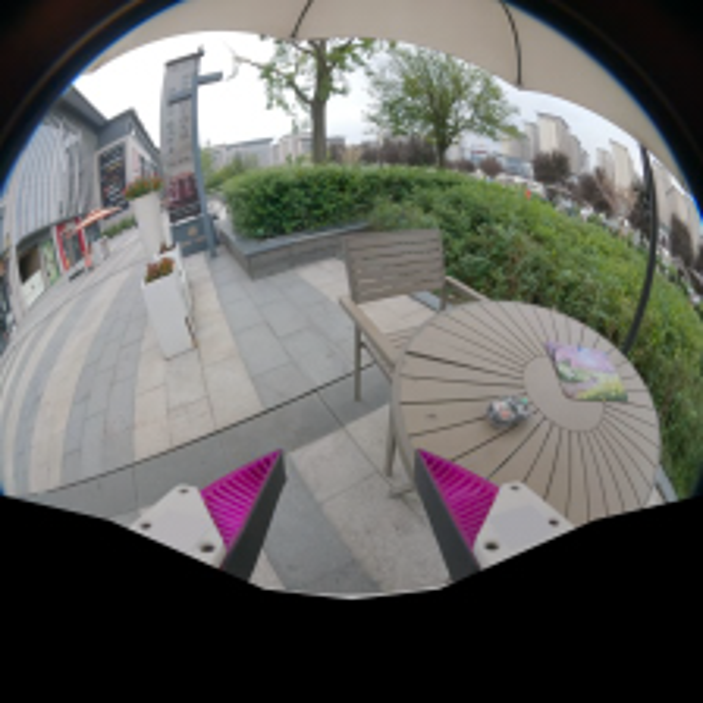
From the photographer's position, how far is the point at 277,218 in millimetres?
3106

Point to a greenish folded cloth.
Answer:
(588, 368)

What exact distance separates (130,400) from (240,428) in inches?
40.87

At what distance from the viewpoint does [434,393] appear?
525mm

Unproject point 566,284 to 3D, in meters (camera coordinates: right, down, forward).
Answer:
(1.629, -0.504, 1.552)

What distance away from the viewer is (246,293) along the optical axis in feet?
9.28

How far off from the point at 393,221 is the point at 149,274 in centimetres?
250.7

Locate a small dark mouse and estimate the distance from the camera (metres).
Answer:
[509,409], 0.443 metres

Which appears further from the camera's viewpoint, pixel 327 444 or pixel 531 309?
pixel 327 444

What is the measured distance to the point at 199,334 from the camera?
221.5 centimetres

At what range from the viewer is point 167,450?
1.26 m

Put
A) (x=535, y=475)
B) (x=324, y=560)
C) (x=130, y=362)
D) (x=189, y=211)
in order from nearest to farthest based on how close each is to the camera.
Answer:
(x=535, y=475) → (x=324, y=560) → (x=130, y=362) → (x=189, y=211)

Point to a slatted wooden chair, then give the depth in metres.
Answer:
(400, 284), 1.224 metres

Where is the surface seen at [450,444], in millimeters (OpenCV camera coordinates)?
(166, 158, 425)

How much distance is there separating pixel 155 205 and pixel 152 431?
167.69 inches

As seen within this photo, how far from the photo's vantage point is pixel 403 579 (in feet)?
2.70

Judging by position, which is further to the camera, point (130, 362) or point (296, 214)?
point (296, 214)

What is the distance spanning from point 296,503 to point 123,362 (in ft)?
6.75

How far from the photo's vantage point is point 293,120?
12.974 feet

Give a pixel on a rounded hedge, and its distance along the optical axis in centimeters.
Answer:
(472, 221), 259.2 centimeters

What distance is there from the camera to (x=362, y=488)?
1194 millimetres
